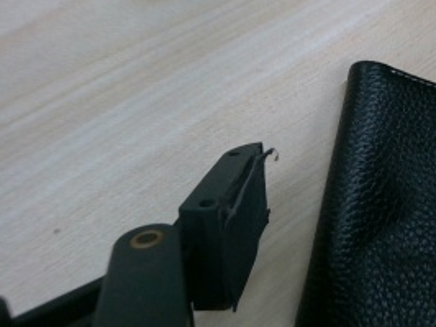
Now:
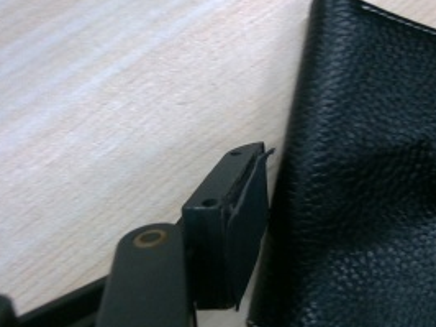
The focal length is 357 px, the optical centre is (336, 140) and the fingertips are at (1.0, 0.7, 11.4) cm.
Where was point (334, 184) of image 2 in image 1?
[370, 211]
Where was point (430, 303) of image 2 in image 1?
out of view
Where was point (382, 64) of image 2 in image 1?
[408, 115]
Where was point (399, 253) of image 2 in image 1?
[428, 277]
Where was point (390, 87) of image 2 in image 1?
[415, 133]
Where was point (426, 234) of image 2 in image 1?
out of view
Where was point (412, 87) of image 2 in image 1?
[433, 134]
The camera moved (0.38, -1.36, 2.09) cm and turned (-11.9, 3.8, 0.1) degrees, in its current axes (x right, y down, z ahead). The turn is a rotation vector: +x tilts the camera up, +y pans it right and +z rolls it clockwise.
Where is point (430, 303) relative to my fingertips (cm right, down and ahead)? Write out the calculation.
Match in image 1: out of view, so can't triangulate
Depth ≈ 12.3 cm
Right of the camera = (x - centre x) × depth / focal length = (430 - 336) × 12.3 / 357 = 3.2 cm
Down from the camera = (y - centre y) × depth / focal length = (303 - 140) × 12.3 / 357 = 5.6 cm
Offset = (right, down, depth) - fingertips = (3.2, 5.6, 12.3) - (1.0, 0.7, 11.4) = (2.2, 4.9, 0.9) cm
Between the fingers? no
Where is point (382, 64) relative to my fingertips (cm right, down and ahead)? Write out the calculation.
Match in image 1: (408, 115)
Lens distortion: small
Without the rotation = (408, 115) rotated by (11.9, -3.8, -0.1) degrees = (386, 39)
Shift in y = 39 - 64 = -25 px
Pixels from centre = 39 - 140 = -101 px
Depth = (focal length × move down - pixels from centre × move ahead) / shift = (357 × (-1.36) - (-101) × 2.09) / (-25) = (-485.52 - (-211.09)) / (-25) = -274.43 / (-25) = 11.0 cm
Right of the camera = (x - centre x) × depth / focal length = (382 - 336) × 11.0 / 357 = 1.4 cm
Down from the camera = (y - centre y) × depth / focal length = (64 - 140) × 11.0 / 357 = -2.3 cm
Offset = (right, down, depth) - fingertips = (1.4, -2.3, 11.0) - (1.0, 0.7, 11.4) = (0.4, -3.0, -0.4) cm
Between the fingers? no
